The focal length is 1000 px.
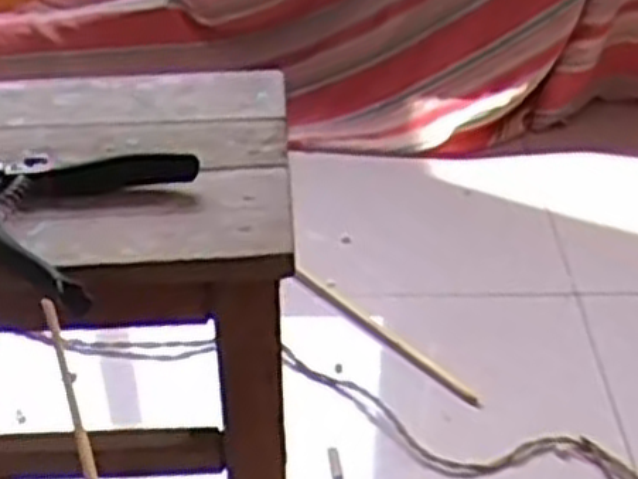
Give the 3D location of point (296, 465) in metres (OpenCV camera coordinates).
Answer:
(-0.024, 0.237, 1.050)

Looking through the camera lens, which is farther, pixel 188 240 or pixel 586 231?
pixel 586 231

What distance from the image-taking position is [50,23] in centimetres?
165.8

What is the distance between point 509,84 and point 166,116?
102.0 cm

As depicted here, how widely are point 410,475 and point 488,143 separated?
757mm

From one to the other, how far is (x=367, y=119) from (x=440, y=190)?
0.266 meters

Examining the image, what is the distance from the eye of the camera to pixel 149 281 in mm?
595

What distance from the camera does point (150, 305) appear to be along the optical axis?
0.607 metres

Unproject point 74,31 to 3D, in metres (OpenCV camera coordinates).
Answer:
(-0.409, -0.346, 1.666)

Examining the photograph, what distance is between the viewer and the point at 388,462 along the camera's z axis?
104.4 cm

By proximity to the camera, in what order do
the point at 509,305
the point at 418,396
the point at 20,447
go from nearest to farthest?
the point at 20,447
the point at 418,396
the point at 509,305

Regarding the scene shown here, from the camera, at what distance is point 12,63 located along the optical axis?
1673mm

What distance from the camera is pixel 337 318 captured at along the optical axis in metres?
1.246

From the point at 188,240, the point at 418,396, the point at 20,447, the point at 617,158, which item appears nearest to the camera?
the point at 188,240

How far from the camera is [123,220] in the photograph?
0.597 meters

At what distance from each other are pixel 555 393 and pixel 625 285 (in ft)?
0.557

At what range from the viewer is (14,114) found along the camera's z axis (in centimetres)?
72.6

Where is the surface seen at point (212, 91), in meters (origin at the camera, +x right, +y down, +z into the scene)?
(-0.079, -0.109, 0.741)

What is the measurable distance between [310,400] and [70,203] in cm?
58.0

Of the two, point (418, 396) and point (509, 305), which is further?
point (509, 305)

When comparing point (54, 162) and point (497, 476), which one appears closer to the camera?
point (54, 162)

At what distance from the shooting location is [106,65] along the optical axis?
1687 millimetres

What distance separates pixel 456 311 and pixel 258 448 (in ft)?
2.188
